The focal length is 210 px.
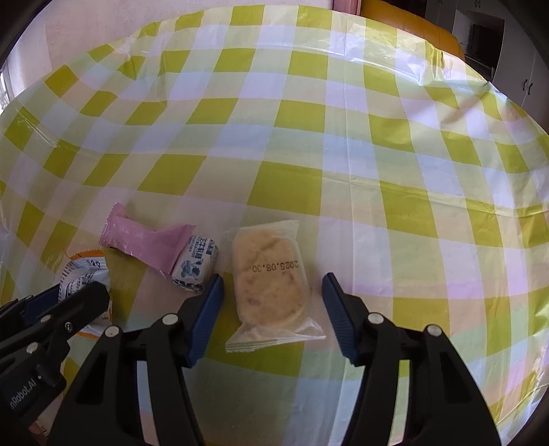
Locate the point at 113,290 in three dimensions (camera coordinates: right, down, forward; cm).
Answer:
(-11.8, 4.7, 11.8)

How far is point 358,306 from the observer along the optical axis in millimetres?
86

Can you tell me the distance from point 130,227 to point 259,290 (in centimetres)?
10.2

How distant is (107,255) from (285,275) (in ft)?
0.47

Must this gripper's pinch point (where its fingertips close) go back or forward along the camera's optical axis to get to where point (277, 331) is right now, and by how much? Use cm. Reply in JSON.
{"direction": "back", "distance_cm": 3.3}

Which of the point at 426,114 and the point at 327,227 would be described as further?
the point at 426,114

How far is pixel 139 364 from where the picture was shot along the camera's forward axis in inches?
3.60

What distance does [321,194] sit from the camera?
170 mm

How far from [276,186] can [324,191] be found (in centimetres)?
4.0

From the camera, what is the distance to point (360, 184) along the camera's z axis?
0.18 metres

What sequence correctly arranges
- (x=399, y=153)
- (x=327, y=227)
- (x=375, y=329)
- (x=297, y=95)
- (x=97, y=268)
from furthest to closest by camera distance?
(x=297, y=95)
(x=399, y=153)
(x=327, y=227)
(x=97, y=268)
(x=375, y=329)

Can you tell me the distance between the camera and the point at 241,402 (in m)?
0.09

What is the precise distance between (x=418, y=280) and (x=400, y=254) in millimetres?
25

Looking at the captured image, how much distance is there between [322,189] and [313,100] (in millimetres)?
143

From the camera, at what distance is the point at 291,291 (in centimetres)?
10.8

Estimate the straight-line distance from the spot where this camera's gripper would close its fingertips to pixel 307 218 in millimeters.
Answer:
56

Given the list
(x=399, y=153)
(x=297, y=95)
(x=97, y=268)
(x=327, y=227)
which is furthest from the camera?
(x=297, y=95)

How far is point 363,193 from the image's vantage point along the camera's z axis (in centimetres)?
17.2

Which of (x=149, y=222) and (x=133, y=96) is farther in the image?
(x=133, y=96)

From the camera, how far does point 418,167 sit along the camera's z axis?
0.19 meters

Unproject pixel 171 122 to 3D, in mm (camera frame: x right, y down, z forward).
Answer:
(-136, -137, 232)

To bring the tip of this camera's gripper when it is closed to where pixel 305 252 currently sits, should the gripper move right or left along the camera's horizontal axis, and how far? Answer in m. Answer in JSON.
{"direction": "right", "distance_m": 0.020}

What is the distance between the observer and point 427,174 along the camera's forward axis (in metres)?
0.18

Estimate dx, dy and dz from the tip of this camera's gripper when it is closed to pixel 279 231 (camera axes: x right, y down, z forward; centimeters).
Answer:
(0.3, -3.3, 0.5)

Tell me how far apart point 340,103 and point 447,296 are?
0.25 m

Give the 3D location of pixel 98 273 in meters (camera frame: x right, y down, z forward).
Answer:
(-0.100, 0.027, 0.088)
